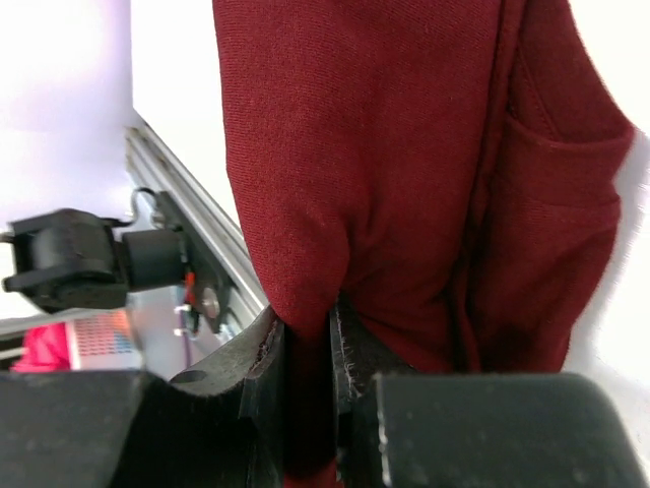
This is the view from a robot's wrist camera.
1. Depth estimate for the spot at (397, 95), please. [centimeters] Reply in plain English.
Relative to the camera, the spot at (397, 95) sits at a depth of 12cm.
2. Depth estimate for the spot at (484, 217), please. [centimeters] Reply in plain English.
Relative to the camera, the spot at (484, 217) sits at a depth of 14cm.
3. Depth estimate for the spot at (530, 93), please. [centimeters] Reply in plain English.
Relative to the camera, the spot at (530, 93) sits at a depth of 12cm.
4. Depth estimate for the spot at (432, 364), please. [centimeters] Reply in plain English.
Relative to the camera, the spot at (432, 364) sits at a depth of 16cm.
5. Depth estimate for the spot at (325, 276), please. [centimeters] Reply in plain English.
Relative to the camera, the spot at (325, 276) sits at a depth of 12cm.
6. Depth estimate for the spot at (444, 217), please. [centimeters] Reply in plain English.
Relative to the camera, the spot at (444, 217) sits at a depth of 14cm.
